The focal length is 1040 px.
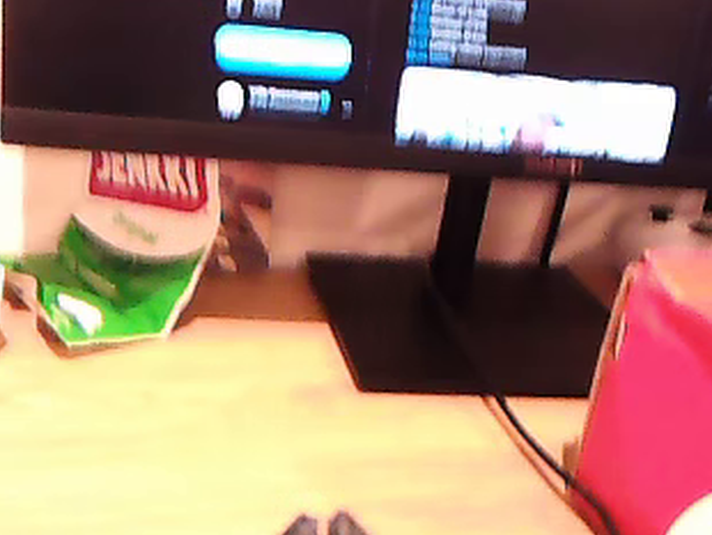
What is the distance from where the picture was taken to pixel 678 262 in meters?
0.437

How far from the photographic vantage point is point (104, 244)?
22.92 inches

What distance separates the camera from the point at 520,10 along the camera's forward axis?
0.522 metres

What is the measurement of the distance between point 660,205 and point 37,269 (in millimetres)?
425

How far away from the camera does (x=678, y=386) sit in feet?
1.341

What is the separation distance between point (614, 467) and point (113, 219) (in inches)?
11.94

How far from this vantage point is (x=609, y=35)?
536mm

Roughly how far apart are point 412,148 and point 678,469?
0.211 m

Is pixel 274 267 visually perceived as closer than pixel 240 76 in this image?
No

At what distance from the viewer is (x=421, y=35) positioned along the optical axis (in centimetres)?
51.5

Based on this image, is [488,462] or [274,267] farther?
[274,267]

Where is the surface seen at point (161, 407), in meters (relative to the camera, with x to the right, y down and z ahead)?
(-0.093, 0.067, 0.488)

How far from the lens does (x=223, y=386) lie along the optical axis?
20.33 inches

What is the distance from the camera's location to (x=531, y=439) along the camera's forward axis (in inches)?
19.49

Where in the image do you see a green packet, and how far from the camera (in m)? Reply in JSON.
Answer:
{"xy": [99, 283], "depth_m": 0.572}

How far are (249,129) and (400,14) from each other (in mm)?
91

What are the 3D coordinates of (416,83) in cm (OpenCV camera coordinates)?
(3.0, -9.1, 52.2)
